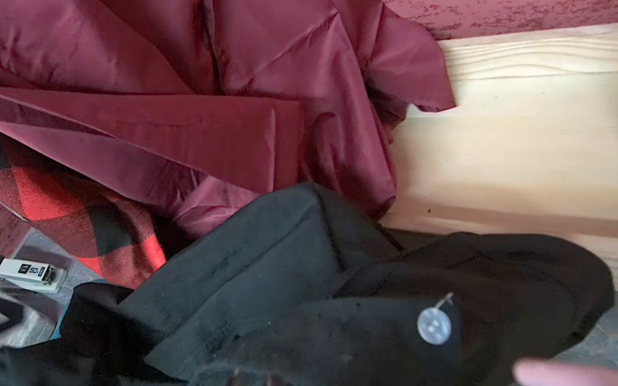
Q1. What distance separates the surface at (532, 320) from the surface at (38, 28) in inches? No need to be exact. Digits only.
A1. 12

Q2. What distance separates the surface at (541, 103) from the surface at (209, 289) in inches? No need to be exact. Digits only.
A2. 15

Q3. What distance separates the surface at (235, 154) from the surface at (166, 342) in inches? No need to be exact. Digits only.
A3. 5

